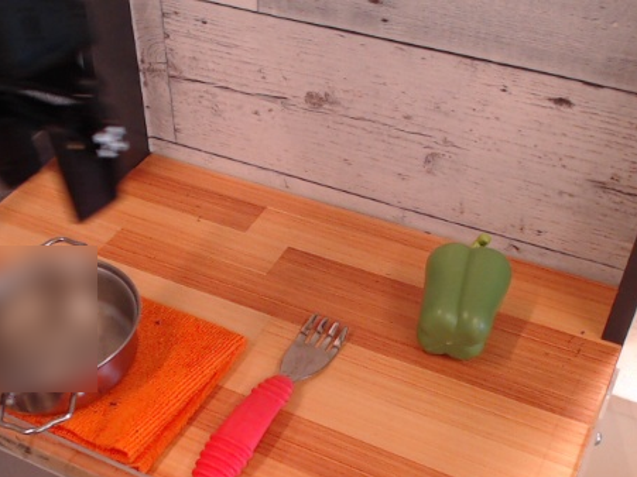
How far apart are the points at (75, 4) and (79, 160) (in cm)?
6.6
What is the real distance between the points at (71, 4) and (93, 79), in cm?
4.0
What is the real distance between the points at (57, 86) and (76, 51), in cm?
3.3
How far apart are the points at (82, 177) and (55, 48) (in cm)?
5.5
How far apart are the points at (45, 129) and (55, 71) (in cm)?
2.8
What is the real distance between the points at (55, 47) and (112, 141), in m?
0.048
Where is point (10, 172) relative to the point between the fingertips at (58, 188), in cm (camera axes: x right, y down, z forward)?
-2.5, -0.9, 0.8
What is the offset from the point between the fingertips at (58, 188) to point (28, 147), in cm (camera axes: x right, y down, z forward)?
-1.7, -2.2, 1.0
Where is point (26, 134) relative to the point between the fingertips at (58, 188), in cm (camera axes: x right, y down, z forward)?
-1.7, -2.7, 0.6
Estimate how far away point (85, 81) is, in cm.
34.9
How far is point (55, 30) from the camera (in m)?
0.361
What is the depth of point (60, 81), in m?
0.352
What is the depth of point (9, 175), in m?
0.419
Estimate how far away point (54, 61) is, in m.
0.366
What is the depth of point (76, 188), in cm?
37.2
